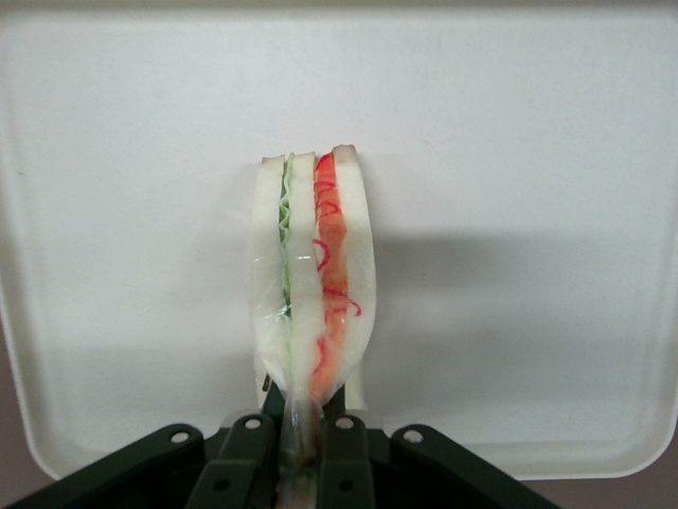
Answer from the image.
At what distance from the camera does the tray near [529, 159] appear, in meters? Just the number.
0.219
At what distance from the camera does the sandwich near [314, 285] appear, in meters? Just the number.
0.153
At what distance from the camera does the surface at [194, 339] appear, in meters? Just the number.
0.238
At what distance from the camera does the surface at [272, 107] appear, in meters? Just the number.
0.212
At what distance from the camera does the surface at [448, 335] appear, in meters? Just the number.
0.240
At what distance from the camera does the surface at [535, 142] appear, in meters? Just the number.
0.217
